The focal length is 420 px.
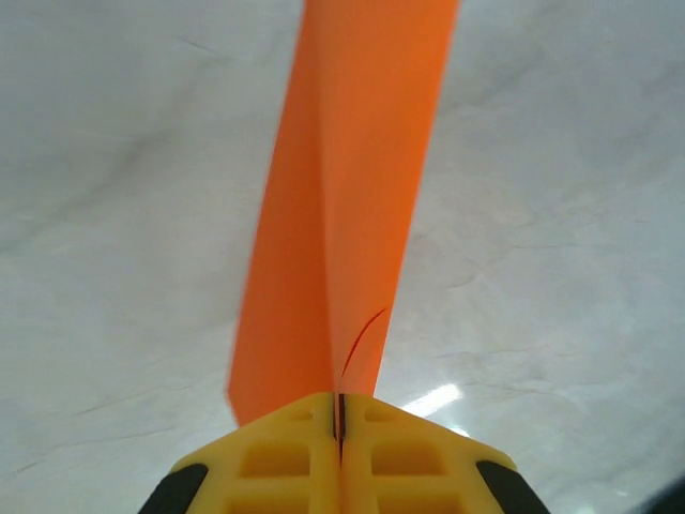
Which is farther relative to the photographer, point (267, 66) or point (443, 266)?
point (443, 266)

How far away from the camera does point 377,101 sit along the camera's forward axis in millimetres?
318

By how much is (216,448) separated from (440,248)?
27.1 centimetres

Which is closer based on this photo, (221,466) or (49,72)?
(221,466)

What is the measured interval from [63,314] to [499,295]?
30.1 cm

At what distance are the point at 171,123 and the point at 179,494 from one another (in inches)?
10.09

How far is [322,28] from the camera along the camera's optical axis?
1.003ft

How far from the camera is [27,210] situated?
0.243 metres

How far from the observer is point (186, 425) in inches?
10.28

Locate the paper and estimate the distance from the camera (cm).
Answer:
(343, 203), 30.6 cm

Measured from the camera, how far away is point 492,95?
338 mm

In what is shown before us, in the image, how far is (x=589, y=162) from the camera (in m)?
0.363

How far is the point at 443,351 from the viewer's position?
1.030ft

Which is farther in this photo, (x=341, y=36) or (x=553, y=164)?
(x=553, y=164)

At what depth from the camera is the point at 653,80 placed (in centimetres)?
38.9

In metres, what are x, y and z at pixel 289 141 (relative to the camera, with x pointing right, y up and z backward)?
(-0.033, 0.081, -0.294)

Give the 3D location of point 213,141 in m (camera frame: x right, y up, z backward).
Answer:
(-0.080, 0.076, -0.274)

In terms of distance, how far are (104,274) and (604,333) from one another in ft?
1.278
